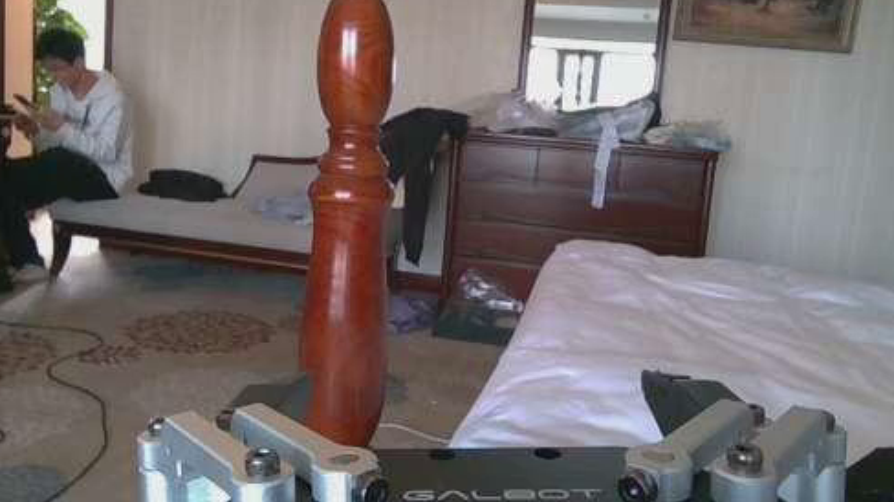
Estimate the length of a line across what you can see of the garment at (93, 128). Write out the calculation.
Real size ≈ 39.8 cm
Opposite edges: (80, 155), (117, 83)
Size in pixels = √((117 − 80)² + (155 − 83)²) = 81 px
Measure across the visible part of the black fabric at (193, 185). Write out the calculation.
Real size ≈ 40.1 cm
Opposite edges: (150, 180), (224, 190)
Size in pixels = √((224 − 150)² + (190 − 180)²) = 75 px
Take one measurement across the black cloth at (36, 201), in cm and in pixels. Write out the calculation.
Real size ≈ 48.1 cm
Opposite edges: (4, 230), (85, 158)
Size in pixels = √((85 − 4)² + (230 − 158)²) = 108 px
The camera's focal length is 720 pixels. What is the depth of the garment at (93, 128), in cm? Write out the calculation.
Distance from the camera = focal length × real size / size in pixels = 720 × 39.8 / 81 = 353.8 cm
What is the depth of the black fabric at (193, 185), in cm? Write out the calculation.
Distance from the camera = focal length × real size / size in pixels = 720 × 40.1 / 75 = 385.0 cm
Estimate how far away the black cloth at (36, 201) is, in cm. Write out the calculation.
Distance from the camera = focal length × real size / size in pixels = 720 × 48.1 / 108 = 320.7 cm
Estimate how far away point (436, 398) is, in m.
2.414
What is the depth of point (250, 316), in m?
3.182
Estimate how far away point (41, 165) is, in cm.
332.9
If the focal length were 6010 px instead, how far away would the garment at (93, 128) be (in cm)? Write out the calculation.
Distance from the camera = focal length × real size / size in pixels = 6010 × 39.8 / 81 = 2953.1 cm
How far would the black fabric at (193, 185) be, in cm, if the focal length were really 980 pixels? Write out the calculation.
Distance from the camera = focal length × real size / size in pixels = 980 × 40.1 / 75 = 524.0 cm
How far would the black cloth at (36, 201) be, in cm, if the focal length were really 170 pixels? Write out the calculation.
Distance from the camera = focal length × real size / size in pixels = 170 × 48.1 / 108 = 75.7 cm
